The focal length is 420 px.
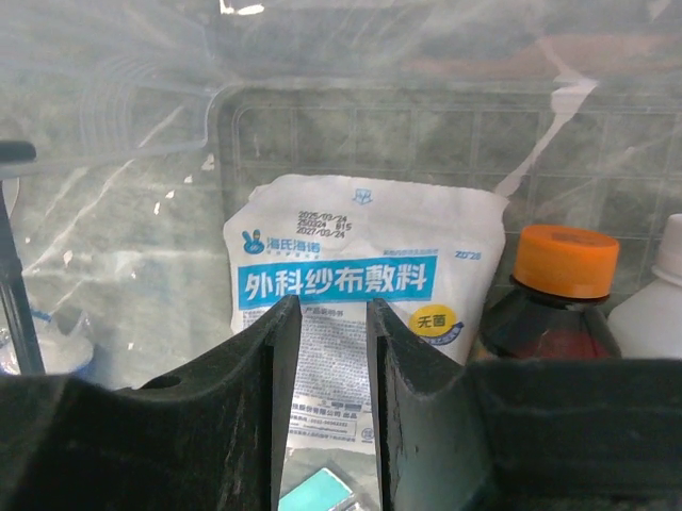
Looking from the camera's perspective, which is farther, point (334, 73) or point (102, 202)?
point (102, 202)

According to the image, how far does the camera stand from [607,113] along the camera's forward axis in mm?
142

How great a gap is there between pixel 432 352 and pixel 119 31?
6.31 inches

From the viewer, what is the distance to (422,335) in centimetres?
15.1

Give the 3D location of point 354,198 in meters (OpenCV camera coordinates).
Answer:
(0.002, -0.019, 0.144)

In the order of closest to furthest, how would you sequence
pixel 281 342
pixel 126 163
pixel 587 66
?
pixel 281 342 < pixel 587 66 < pixel 126 163

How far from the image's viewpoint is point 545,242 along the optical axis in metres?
0.127

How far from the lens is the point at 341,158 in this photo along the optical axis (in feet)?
0.520

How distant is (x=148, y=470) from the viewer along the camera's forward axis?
0.144 ft

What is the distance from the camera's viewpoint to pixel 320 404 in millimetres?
166

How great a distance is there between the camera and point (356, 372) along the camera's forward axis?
160 millimetres

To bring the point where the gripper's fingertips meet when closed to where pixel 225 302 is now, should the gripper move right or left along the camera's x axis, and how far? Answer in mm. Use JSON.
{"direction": "left", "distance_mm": 51}

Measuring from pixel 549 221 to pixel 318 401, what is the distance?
0.369ft

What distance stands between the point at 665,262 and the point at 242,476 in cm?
13.6

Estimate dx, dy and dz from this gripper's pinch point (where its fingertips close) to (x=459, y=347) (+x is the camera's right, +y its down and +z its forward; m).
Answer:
(0.043, 0.018, 0.003)

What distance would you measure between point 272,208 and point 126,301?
0.095 m

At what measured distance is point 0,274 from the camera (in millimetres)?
107

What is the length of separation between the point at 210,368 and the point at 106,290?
0.136m

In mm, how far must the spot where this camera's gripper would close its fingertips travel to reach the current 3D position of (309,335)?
21

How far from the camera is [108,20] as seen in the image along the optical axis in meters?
0.154

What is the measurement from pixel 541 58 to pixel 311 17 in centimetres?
8.0

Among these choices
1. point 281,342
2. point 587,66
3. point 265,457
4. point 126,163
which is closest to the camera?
point 265,457

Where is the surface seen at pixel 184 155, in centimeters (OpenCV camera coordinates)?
(-6.5, -3.8, 16.6)

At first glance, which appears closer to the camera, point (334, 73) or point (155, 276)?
point (334, 73)

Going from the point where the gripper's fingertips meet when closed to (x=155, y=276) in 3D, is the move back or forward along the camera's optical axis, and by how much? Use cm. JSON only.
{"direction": "forward", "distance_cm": 3.4}

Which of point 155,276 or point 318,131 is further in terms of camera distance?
point 155,276

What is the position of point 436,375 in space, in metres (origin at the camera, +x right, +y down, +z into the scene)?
(0.016, 0.023, 0.077)
